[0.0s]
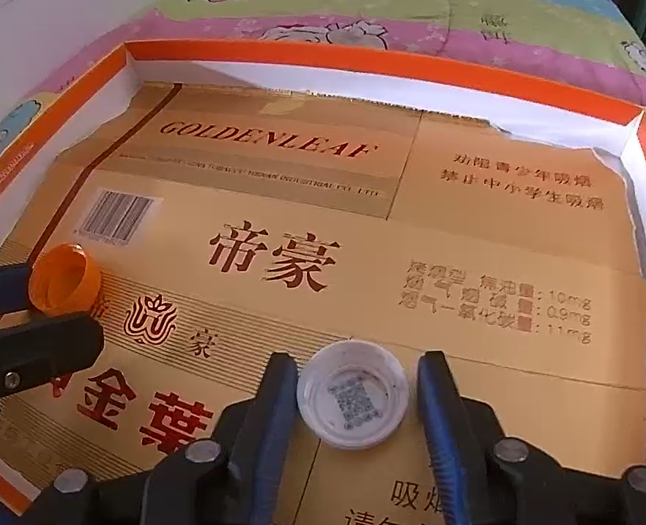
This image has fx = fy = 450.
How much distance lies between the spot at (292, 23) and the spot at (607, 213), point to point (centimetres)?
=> Going straight from the spot at (292, 23) to the spot at (607, 213) covers 25.8 cm.
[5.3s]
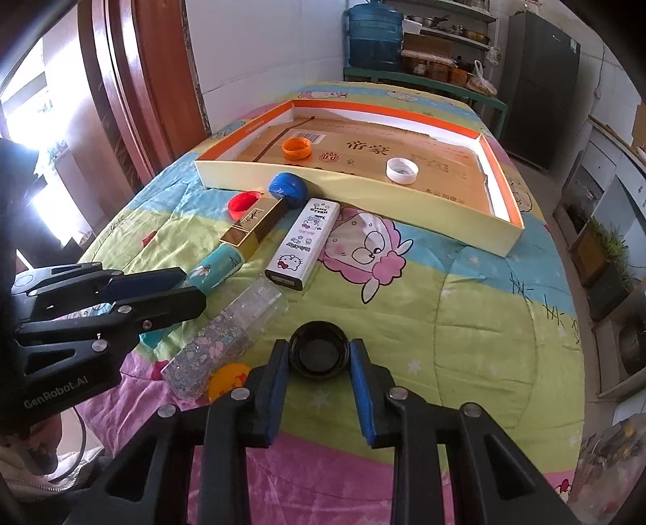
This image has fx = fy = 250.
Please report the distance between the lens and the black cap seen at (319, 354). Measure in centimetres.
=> The z-distance from the camera to the black cap seen at (319, 354) is 12.2 cm.
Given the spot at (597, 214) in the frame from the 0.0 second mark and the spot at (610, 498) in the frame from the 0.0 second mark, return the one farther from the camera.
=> Depth comparison of the spot at (597, 214) in the frame from the 0.0 second mark and the spot at (610, 498) in the frame from the 0.0 second mark: the farther is the spot at (597, 214) in the frame from the 0.0 second mark.
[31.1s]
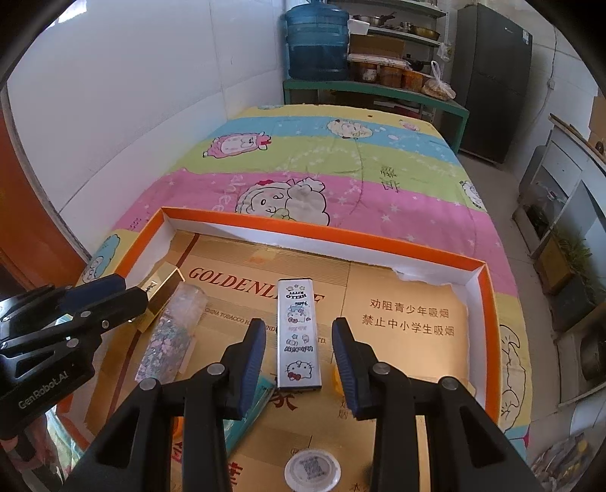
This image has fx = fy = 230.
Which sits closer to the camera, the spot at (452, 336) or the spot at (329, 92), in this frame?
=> Of the spot at (452, 336) and the spot at (329, 92), the camera is closer to the spot at (452, 336).
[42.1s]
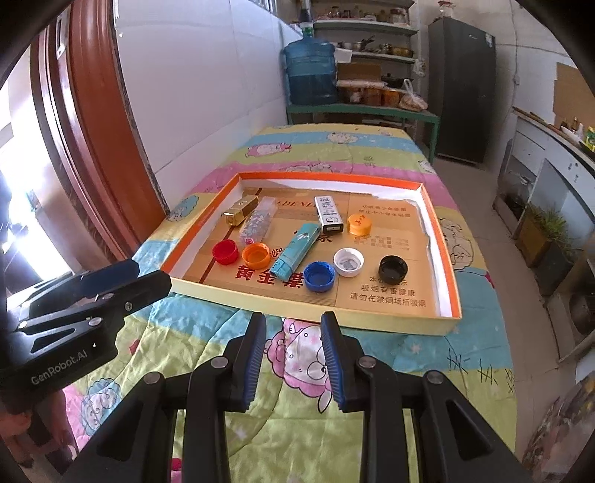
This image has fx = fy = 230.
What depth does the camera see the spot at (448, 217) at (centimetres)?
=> Measured from the camera, the spot at (448, 217) is 28.7 cm away.
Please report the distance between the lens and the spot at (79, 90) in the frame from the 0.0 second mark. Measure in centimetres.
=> The distance from the camera to the spot at (79, 90) in the frame from the 0.0 second mark is 21.5 cm.
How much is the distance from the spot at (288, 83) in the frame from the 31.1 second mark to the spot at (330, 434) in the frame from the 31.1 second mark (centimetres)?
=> From the spot at (288, 83) in the frame from the 31.1 second mark to the spot at (330, 434) in the frame from the 31.1 second mark it is 108.9 cm.
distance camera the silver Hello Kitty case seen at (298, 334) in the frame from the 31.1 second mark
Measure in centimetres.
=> Seen from the camera, the silver Hello Kitty case seen at (298, 334) in the frame from the 31.1 second mark lies at a depth of 13.7 cm.
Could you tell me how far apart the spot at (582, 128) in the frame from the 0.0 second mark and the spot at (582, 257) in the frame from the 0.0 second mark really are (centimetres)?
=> The 3D distance between the spot at (582, 128) in the frame from the 0.0 second mark and the spot at (582, 257) in the frame from the 0.0 second mark comes to 7.9 cm.
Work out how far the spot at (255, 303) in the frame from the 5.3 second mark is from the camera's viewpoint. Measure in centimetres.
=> The depth at the spot at (255, 303) in the frame from the 5.3 second mark is 12.8 cm.
